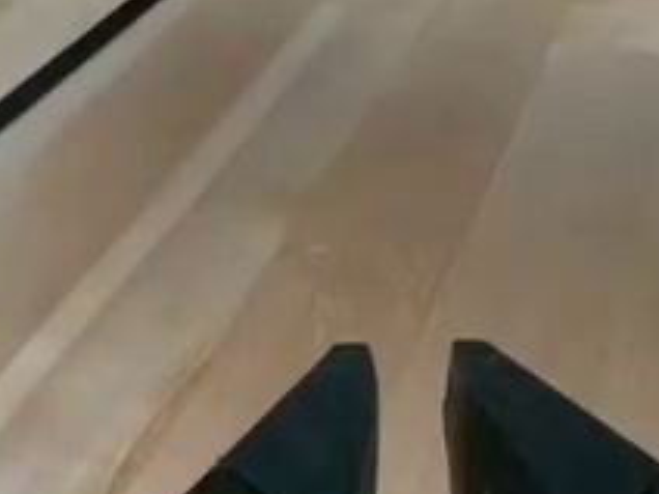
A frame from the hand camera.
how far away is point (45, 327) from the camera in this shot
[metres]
0.268m

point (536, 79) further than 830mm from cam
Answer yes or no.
no

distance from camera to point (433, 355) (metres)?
0.260m

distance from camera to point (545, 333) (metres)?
0.265m

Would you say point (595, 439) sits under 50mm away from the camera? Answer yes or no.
no

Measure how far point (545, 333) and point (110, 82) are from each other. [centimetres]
18.7cm

